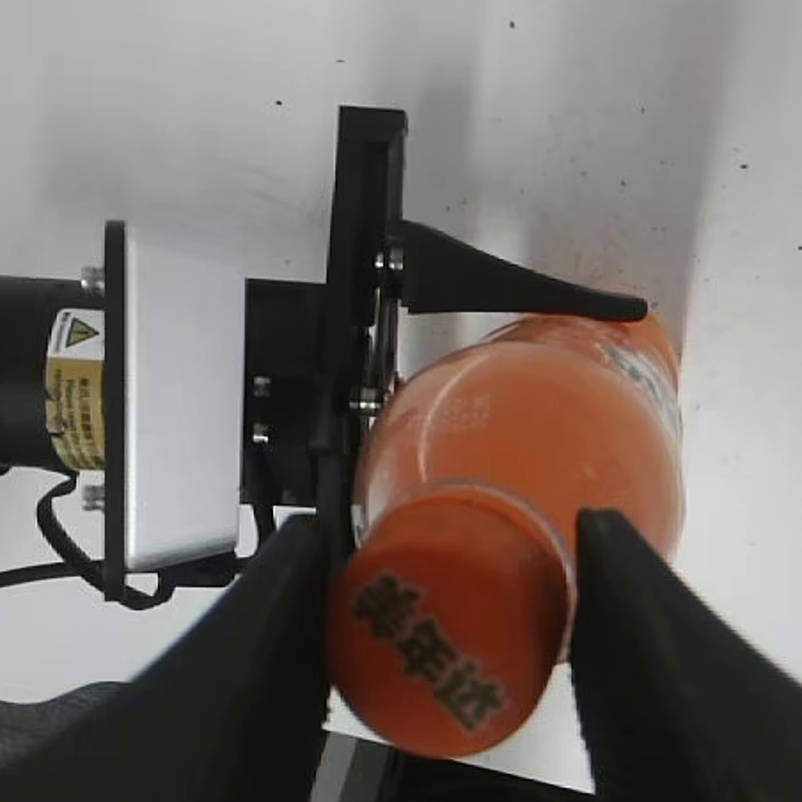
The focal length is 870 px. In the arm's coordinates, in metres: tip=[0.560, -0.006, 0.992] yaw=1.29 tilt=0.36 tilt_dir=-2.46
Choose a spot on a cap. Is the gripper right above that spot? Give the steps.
Cap: at (446, 630)
Spot straight below the gripper: (457, 576)
Offset right in the image ≈ 0.004 m
Offset up in the image ≈ 0.002 m
Image right, in the arm's axes = (cos(yaw), sin(yaw)) = (cos(1.29), sin(1.29)) = (0.277, 0.961)
Image up, in the arm's axes = (-sin(yaw), cos(yaw)) = (-0.961, 0.277)
Move = offset right · image right + offset up · image up = 0.004 · (0.277, 0.961) + 0.002 · (-0.961, 0.277) = (-0.001, 0.004) m
New position = tip + move = (0.560, -0.006) + (-0.001, 0.004) = (0.559, -0.002) m
Distance to move = √((-0.001)² + 0.004²) = 0.004 m
Lined up (within 0.02 m)? 0.004 < 0.02, so yes
